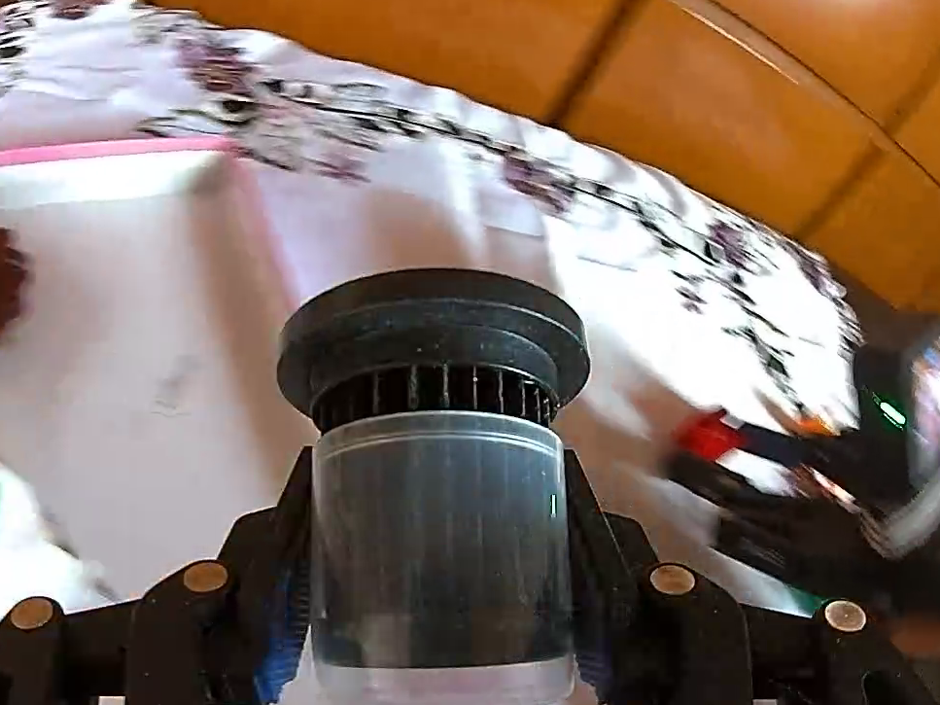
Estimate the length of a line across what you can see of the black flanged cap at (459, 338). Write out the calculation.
Physical span ≈ 5.2 cm
Edges: (280, 344), (583, 334)
Apparent span = sqrt((583 - 280)^2 + (344 - 334)^2) = 303 px
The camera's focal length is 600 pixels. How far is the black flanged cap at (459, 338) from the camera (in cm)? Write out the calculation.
Distance from the camera = focal length * physical span / apparent span = 600 * 5.2 / 303 = 10.3 cm
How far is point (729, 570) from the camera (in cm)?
25.6
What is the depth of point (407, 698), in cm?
7.4
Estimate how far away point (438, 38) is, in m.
0.460
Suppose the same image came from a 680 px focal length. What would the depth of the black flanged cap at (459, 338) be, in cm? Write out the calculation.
Distance from the camera = focal length * physical span / apparent span = 680 * 5.2 / 303 = 11.7 cm
